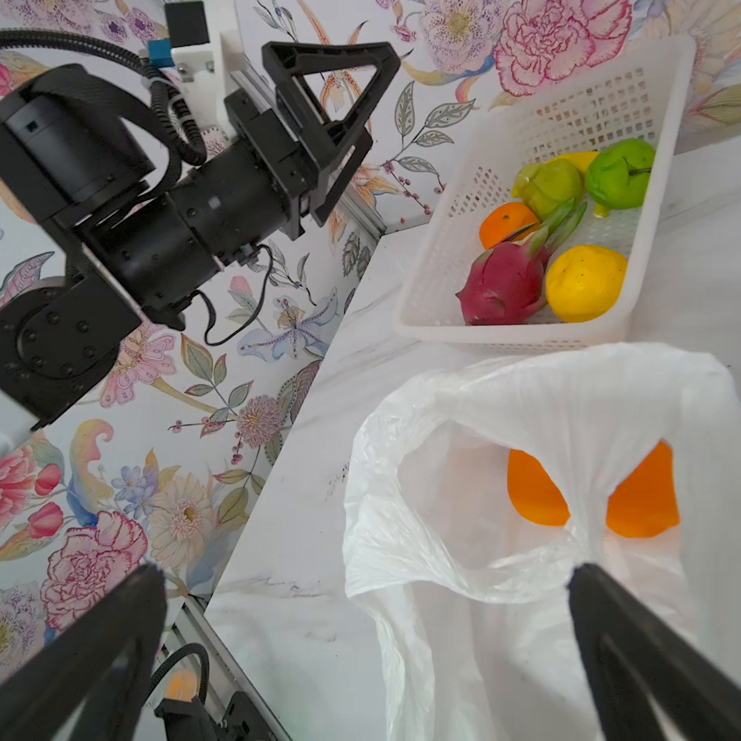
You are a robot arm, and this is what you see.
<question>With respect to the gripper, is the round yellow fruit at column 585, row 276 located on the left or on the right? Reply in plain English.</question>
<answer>Relative to the end effector, the round yellow fruit at column 585, row 276 falls on the right.</answer>
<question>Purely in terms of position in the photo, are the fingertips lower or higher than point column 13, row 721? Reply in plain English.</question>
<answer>The fingertips are higher in the photo.</answer>
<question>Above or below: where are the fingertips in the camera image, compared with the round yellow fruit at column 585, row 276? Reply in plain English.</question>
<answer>In the camera image, the fingertips are below the round yellow fruit at column 585, row 276.</answer>
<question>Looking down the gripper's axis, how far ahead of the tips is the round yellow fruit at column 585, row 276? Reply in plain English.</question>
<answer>Ignoring sideways offset, the round yellow fruit at column 585, row 276 is ahead of the fingertips along the gripper's axis by 31.1 cm.</answer>
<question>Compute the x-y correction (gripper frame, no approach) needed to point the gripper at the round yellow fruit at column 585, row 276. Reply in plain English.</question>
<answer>In the gripper's frame, pointing the fingers straight at the round yellow fruit at column 585, row 276 calls for a shift of 21.3 cm to the right and 2.8 cm down.</answer>
